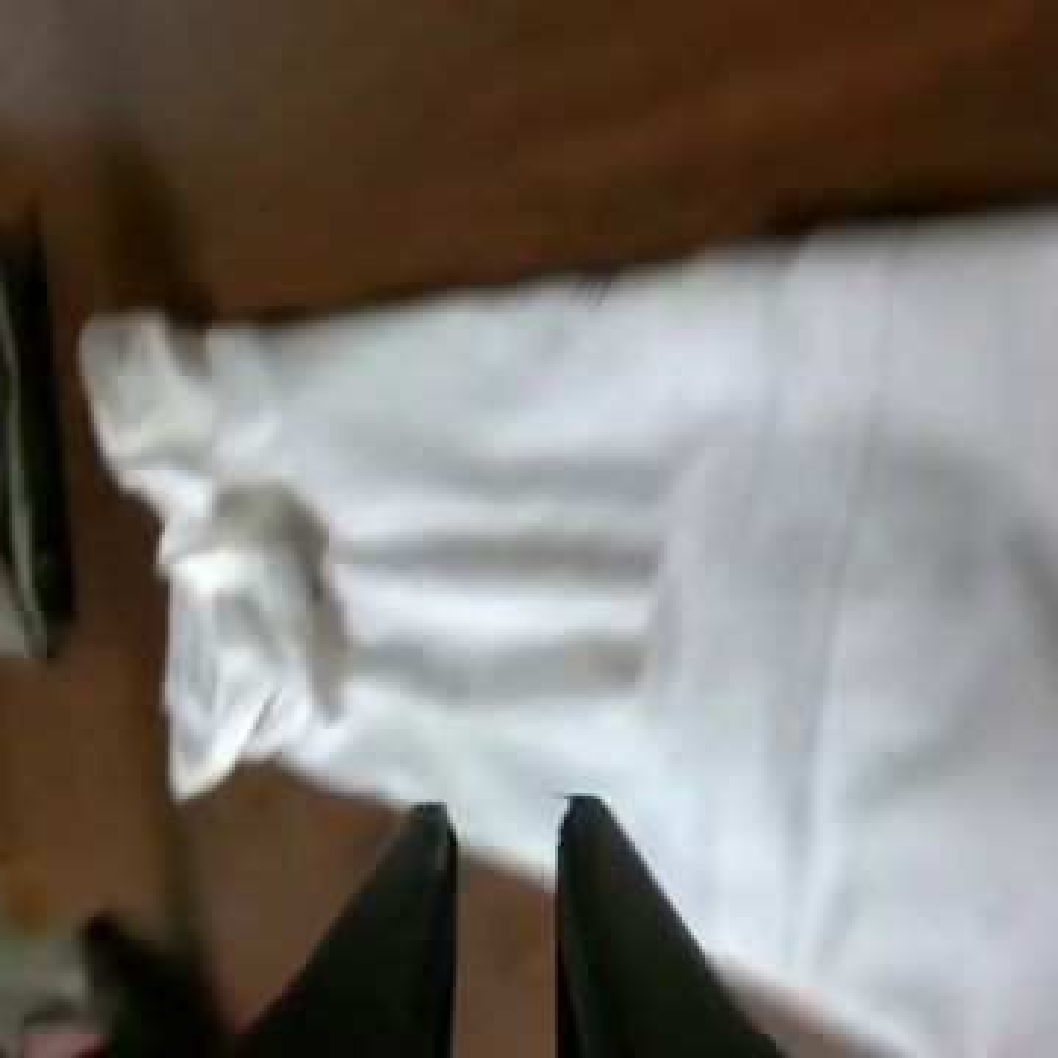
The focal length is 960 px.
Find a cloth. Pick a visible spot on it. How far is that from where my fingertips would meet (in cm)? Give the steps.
Where the fingertips would meet: at (506, 875), depth ≈ 9.5 cm
Cloth: at (900, 592), depth ≈ 18.6 cm
Forward = object depth − fingertip depth = 18.6 − 9.5 = 9.1 cm
Right of the fingertips ≈ 7.7 cm
Down from the fingertips ≈ -2.2 cm
Distance = √(forward² + right² + down²) = √(9.1² + 7.7² + (-2.2)²) = 12.1 cm
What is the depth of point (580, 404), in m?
0.252
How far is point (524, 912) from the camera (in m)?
0.305
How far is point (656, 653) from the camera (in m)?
0.235
